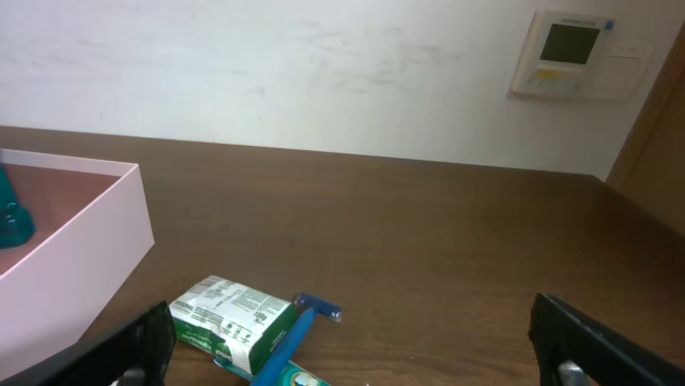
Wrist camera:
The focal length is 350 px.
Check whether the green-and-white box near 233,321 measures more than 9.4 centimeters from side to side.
No

